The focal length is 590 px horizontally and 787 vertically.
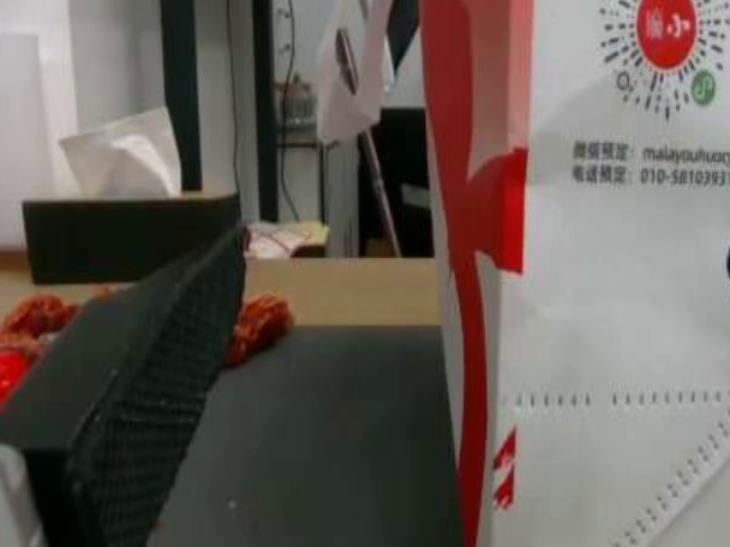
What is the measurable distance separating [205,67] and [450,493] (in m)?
0.85

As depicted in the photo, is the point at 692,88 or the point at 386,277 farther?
the point at 386,277

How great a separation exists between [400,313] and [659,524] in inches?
18.09

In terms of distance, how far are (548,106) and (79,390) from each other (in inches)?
5.38

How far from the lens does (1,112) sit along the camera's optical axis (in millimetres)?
806

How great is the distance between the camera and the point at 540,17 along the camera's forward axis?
0.548 feet

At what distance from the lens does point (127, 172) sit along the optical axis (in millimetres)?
767

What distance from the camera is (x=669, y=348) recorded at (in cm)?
17.7

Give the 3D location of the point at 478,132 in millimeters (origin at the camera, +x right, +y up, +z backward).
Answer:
(41, 37, -203)

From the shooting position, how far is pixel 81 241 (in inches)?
29.78

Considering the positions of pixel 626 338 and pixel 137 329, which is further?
pixel 626 338

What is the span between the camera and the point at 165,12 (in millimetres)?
932

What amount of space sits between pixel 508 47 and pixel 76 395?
0.14 metres

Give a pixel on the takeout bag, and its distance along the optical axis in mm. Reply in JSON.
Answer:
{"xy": [628, 245], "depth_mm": 174}

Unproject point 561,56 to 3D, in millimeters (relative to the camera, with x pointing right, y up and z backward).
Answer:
(59, 49, -168)

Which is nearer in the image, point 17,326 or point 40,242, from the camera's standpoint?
point 17,326

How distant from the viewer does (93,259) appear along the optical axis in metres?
0.76

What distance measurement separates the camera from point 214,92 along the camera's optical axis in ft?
3.55
